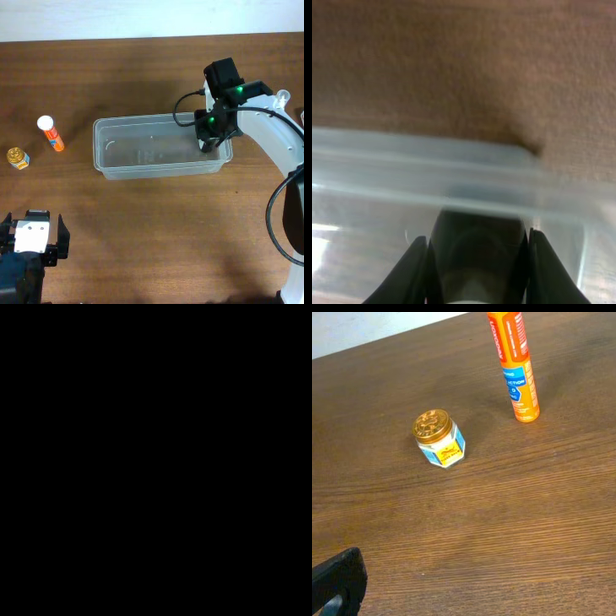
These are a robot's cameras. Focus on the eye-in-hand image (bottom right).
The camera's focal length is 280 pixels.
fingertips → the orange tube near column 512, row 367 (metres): 0.202
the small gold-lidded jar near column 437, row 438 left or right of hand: left
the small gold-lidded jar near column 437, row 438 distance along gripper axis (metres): 0.176
